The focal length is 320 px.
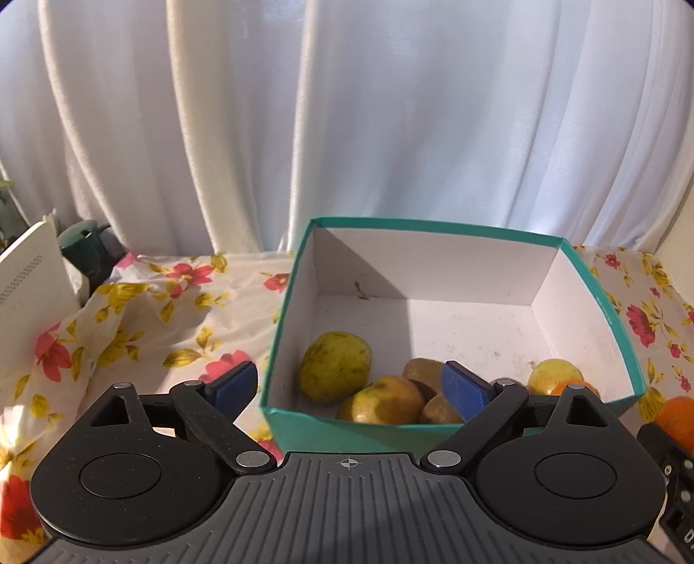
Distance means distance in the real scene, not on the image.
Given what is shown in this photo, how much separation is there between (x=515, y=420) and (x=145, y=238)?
49.6 centimetres

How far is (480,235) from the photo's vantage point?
0.321 meters

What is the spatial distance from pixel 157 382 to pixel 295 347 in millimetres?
168

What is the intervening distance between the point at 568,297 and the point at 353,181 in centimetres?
28.8

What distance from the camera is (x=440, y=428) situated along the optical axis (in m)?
0.164

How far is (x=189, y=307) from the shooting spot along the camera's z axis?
1.217 ft

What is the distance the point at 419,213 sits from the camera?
0.428 m

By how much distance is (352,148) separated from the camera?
0.346 metres

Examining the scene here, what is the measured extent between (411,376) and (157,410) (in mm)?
225

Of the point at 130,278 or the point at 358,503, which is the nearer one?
the point at 358,503

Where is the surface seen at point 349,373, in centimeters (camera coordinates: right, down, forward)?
(0.2, 7.1, 25.7)

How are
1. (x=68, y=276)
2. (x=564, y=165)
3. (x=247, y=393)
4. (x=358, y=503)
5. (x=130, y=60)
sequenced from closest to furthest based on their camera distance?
(x=358, y=503)
(x=247, y=393)
(x=130, y=60)
(x=68, y=276)
(x=564, y=165)

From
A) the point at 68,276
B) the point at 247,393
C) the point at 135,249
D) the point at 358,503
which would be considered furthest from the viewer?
the point at 135,249

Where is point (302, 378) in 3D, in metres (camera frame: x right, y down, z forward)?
(-0.037, 0.077, 0.262)

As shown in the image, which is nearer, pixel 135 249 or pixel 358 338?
pixel 358 338

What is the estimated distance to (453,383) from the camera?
4.92 inches

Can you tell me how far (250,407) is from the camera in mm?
280

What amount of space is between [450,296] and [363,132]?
21.8cm

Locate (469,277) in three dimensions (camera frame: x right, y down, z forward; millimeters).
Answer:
(142, -11, 358)

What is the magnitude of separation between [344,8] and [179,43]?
0.524ft

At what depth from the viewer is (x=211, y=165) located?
0.323 metres

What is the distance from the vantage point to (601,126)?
0.305 metres
